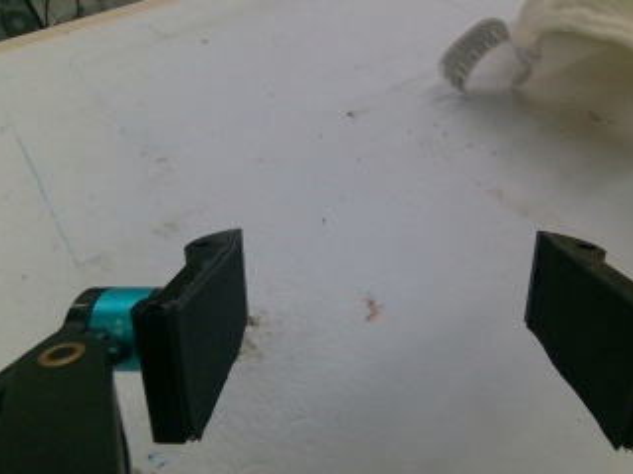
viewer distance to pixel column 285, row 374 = 6 in
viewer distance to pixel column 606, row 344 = 3 in
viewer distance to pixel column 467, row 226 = 8 in
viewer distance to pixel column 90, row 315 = 3 in
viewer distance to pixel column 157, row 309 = 3 in
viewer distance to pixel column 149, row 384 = 3 in
